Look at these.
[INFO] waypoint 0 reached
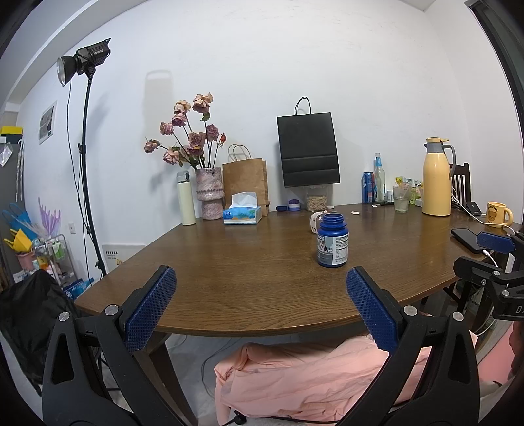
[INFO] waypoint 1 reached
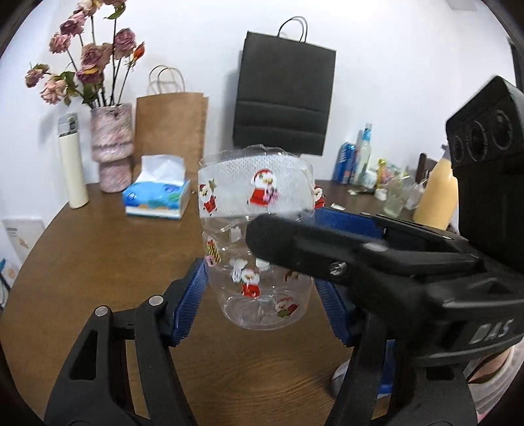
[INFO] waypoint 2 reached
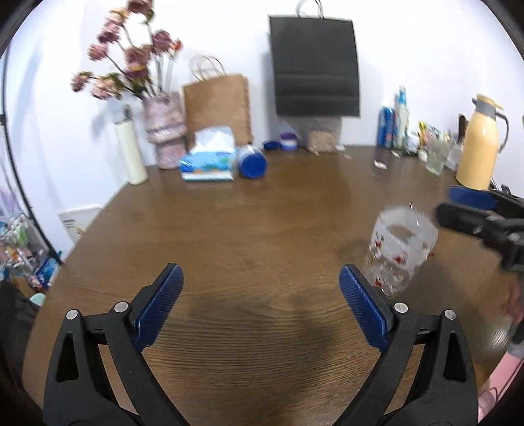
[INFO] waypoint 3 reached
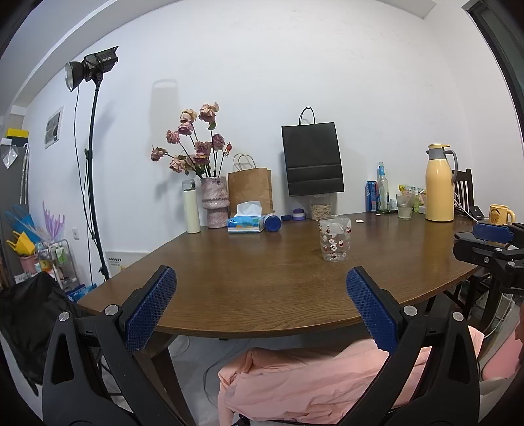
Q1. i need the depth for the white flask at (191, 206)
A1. 84.0 cm

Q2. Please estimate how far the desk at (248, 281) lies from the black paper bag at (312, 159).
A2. 65.3 cm

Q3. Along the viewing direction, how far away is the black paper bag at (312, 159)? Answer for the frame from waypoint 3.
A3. 85.6 cm

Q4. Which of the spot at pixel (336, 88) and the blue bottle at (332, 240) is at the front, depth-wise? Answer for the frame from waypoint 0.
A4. the blue bottle at (332, 240)

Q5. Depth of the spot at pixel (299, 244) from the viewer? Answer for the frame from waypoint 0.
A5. 51.9 cm

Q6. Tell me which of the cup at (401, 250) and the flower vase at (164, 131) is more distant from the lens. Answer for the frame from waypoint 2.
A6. the flower vase

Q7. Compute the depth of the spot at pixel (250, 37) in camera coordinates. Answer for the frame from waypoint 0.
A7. 84.8 cm

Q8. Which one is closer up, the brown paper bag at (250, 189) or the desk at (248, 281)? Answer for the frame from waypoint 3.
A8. the desk

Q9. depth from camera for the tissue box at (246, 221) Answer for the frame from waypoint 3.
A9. 77.8 cm

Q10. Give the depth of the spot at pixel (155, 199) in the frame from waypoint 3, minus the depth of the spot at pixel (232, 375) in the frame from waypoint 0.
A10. 81.4 cm

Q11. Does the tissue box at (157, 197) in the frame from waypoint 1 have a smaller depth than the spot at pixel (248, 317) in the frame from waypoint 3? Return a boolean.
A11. false

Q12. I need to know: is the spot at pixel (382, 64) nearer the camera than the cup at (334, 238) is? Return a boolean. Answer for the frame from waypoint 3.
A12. false

